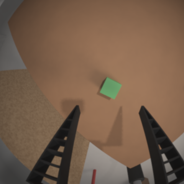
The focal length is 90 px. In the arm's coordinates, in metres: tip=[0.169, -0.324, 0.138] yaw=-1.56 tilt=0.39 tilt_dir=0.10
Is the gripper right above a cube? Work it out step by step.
Cube: pixel (111, 87)
Spot straight below the gripper: (109, 95)
Offset right in the image ~ 0.001 m
Offset up in the image ~ 0.025 m
Image right, in the arm's axes = (cos(yaw), sin(yaw)) = (cos(-1.56), sin(-1.56)) = (0.011, -1.000)
Image up, in the arm's axes = (-sin(yaw), cos(yaw)) = (1.000, 0.011)
Move = offset right * image right + offset up * image up = 0.001 * (0.011, -1.000) + 0.025 * (1.000, 0.011) = (0.025, -0.001) m
Goal = tip + move = (0.169, -0.324) + (0.025, -0.001) = (0.194, -0.325) m
Length of the move = sqrt(0.025**2 + (-0.001)**2) = 0.025 m
Lined up (within 0.02 m)? 0.025 >= 0.02, so no
